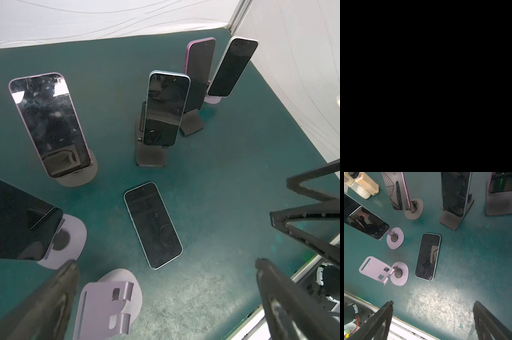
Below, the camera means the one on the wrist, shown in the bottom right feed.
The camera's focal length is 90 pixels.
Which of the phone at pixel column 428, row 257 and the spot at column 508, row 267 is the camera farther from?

Of the phone at pixel column 428, row 257 and the spot at column 508, row 267, the one with the larger depth is the phone at pixel column 428, row 257.

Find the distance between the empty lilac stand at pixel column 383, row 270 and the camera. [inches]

The depth of the empty lilac stand at pixel column 383, row 270 is 11.9 inches.

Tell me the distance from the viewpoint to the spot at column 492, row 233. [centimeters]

The camera is separated from the spot at column 492, row 233 by 26.1 centimeters.

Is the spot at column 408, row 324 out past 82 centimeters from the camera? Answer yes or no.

No

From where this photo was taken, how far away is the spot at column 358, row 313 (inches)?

The spot at column 358, row 313 appears at a camera distance of 16.2 inches.

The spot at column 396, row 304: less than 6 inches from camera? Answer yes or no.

No

